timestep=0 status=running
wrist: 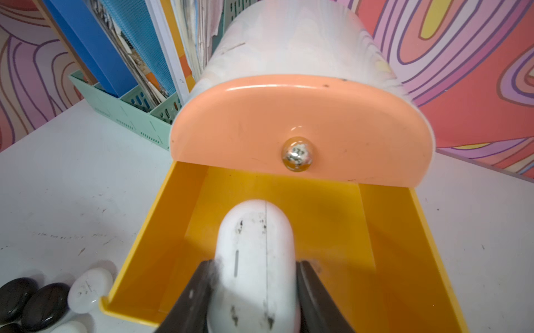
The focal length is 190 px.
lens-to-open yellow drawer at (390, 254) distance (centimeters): 17.6
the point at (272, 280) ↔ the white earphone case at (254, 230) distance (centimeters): 2.1
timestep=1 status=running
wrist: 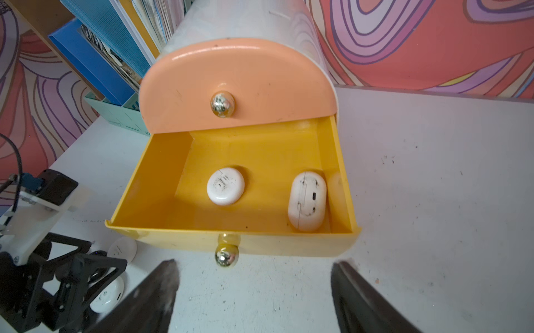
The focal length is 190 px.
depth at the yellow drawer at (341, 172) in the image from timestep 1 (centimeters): 16.1
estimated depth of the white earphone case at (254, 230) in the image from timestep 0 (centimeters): 9.1
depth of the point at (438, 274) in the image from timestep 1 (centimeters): 25.2
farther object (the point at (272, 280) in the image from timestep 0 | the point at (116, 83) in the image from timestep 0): point at (116, 83) in the image from timestep 0
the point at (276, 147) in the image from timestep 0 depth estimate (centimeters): 13.9
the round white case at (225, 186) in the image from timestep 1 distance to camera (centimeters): 24.6
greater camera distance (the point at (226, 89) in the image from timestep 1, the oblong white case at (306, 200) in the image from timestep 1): oblong white case at (306, 200) in the image from timestep 1
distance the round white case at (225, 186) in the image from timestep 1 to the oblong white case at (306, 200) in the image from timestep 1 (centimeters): 10.5
